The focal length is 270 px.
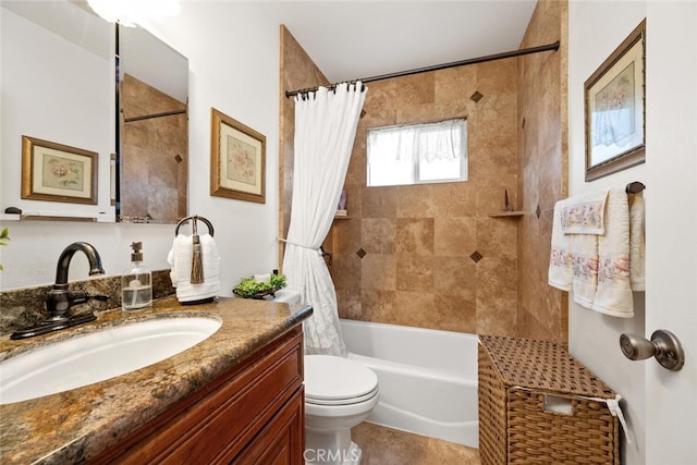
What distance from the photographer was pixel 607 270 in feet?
3.06

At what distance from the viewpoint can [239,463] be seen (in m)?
0.63

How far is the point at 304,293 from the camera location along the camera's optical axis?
1.85 metres

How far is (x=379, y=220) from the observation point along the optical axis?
261 centimetres

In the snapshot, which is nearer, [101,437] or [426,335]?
[101,437]

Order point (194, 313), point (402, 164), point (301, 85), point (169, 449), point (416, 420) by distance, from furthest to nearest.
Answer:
point (402, 164) → point (301, 85) → point (416, 420) → point (194, 313) → point (169, 449)

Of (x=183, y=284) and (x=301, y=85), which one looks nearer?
(x=183, y=284)

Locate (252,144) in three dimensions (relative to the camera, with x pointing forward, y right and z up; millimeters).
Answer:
(1650, -585, 536)

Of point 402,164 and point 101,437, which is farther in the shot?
point 402,164

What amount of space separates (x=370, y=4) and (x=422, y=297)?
225 cm

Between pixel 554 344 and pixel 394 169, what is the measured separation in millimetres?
1801

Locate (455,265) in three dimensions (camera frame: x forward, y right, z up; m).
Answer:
(2.39, 0.94, -0.29)

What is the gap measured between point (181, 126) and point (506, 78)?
2.47 m

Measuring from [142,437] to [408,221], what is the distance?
2.31m

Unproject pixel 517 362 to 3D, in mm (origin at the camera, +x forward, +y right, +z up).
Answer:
(1245, 776, -594)

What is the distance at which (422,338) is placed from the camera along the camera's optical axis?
2404mm

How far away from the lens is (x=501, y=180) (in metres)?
2.28

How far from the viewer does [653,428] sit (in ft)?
1.62

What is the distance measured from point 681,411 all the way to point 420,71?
1.89m

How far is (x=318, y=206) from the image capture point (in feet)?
6.13

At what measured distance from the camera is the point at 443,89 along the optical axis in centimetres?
243

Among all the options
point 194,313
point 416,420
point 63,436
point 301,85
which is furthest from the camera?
point 301,85

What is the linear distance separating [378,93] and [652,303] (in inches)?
102
